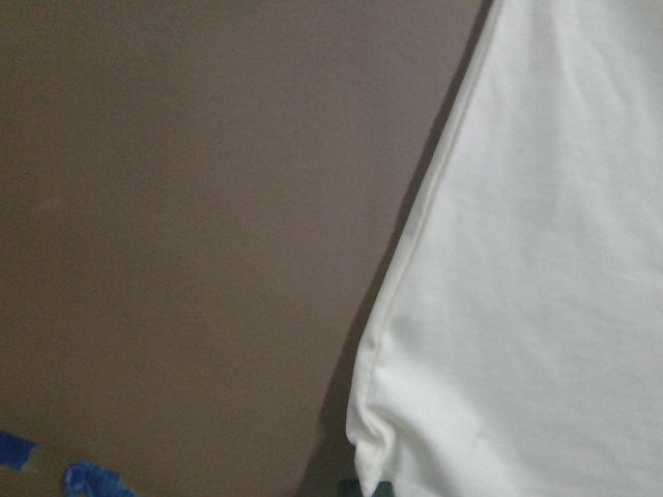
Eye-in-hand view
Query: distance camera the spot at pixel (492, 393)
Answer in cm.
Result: Approximately 19.8 cm.
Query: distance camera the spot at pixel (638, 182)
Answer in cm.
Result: Approximately 20.7 cm.
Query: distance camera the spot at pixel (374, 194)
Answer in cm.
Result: Approximately 19.0 cm.
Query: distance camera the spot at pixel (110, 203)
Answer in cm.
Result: Approximately 17.7 cm.
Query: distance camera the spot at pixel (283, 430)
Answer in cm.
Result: Approximately 18.5 cm.
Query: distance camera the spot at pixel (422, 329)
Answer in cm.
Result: Approximately 19.4 cm.
